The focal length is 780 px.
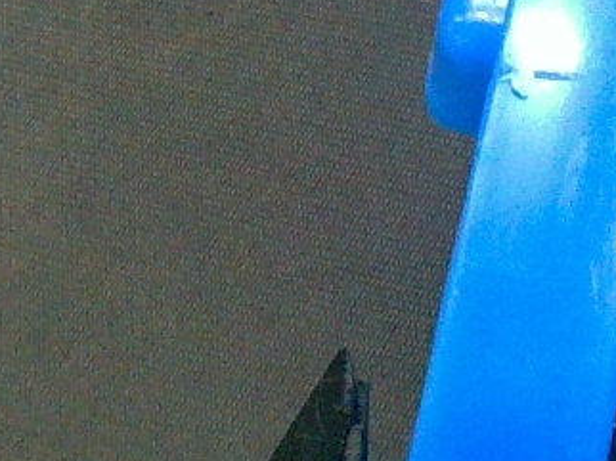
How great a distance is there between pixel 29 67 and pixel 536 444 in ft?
0.831

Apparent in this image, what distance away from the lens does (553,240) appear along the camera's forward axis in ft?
0.214

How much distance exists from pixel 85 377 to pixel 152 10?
126 millimetres

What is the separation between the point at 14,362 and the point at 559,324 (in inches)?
9.23

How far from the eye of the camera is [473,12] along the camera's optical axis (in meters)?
0.076

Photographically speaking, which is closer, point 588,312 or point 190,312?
point 588,312

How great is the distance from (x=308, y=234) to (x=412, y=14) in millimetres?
81

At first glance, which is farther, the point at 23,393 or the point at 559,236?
the point at 23,393

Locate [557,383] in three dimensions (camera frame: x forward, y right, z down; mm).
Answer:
(65, 21, 13)

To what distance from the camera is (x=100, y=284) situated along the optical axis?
26.3cm

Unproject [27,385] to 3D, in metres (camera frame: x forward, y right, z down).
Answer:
(0.263, -0.091, 0.050)

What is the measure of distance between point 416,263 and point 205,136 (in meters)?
0.082

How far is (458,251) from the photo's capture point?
6.6 centimetres

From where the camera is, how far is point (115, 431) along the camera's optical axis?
0.255 meters

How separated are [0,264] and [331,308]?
113 millimetres

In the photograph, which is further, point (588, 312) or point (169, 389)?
point (169, 389)

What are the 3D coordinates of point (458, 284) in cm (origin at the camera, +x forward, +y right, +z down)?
(6.6, 1.3, 0.5)

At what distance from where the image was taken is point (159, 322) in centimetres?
25.7

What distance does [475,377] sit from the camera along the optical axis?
65 millimetres

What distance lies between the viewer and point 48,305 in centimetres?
26.5

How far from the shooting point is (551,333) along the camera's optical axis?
6.4cm
